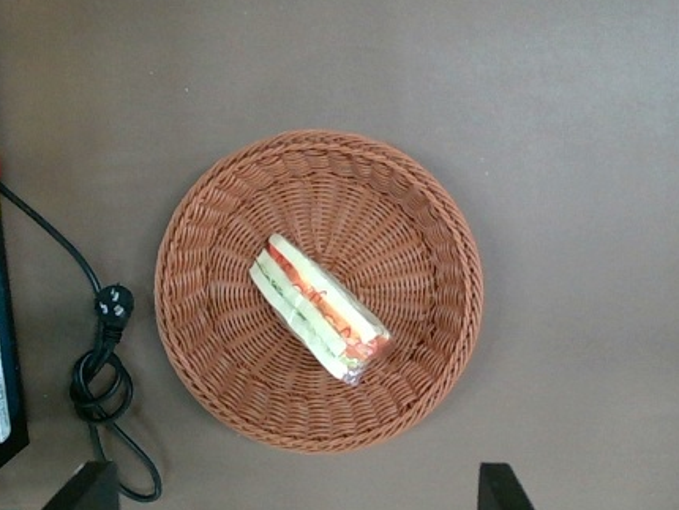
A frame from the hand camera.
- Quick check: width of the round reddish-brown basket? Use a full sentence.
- The round reddish-brown basket is roughly 290 millimetres across.
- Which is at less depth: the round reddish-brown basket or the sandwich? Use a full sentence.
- Of the round reddish-brown basket and the sandwich, nearest the camera position is the sandwich.
